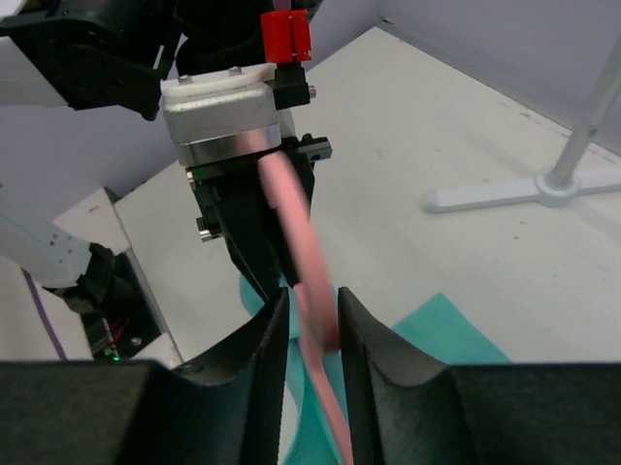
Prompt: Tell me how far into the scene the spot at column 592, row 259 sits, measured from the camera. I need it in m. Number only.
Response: 0.504

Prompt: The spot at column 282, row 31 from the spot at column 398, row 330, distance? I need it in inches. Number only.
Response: 17.3

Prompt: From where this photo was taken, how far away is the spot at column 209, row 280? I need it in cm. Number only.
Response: 63.4

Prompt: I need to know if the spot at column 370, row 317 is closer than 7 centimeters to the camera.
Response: No.

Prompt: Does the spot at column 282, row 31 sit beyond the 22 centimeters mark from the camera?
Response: No.

